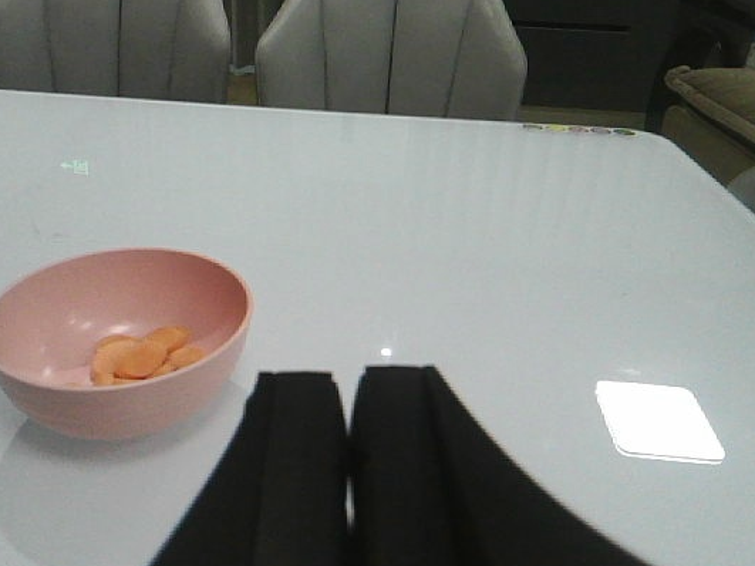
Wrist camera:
The off-center distance of the pink bowl at (115, 360) from the gripper centerline is twelve centimetres left.
The forward offset of the pink bowl at (115, 360) from the gripper's fingertips along the gripper's axis is twenty-three centimetres.
